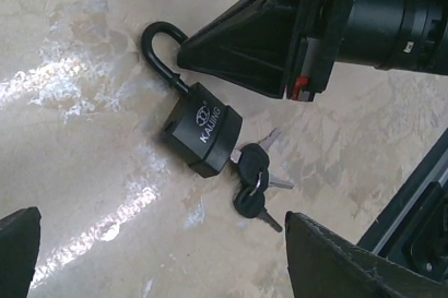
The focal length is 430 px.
Input: How far must the fingertips go to be at the key near 248,202? I need it in cm.
Output: 21.2
Input: Is the black KAIJING padlock near 202,128 inside 20 cm of the manipulator's finger tips? (Y/N)
Output: Y
